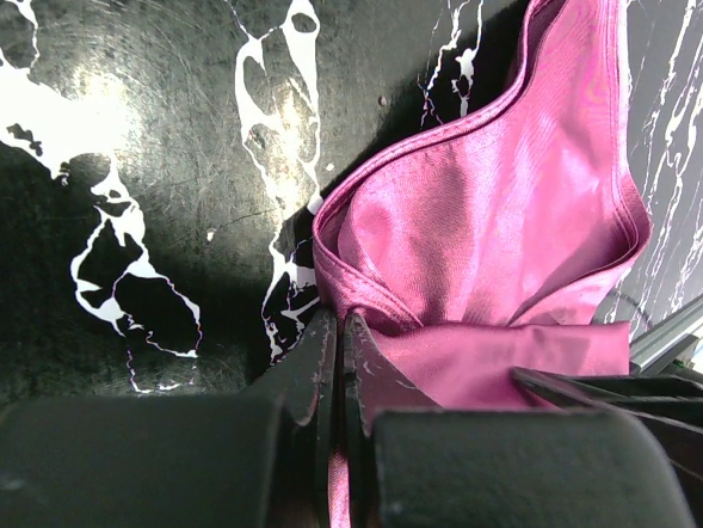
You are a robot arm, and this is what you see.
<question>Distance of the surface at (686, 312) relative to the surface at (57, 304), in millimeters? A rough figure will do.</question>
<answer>595 millimetres</answer>
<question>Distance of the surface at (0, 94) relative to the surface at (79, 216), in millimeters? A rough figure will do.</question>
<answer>26 millimetres</answer>
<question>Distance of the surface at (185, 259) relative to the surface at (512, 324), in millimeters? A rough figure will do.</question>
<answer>162 millimetres</answer>
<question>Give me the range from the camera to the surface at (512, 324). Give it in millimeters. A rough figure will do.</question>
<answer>222 millimetres</answer>
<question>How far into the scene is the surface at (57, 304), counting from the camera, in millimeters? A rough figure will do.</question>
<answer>100 millimetres</answer>
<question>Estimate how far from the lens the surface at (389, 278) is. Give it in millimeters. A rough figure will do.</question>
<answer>161 millimetres</answer>
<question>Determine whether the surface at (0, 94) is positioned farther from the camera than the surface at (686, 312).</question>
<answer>no</answer>
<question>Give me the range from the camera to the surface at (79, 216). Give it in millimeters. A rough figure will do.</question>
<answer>97 millimetres</answer>
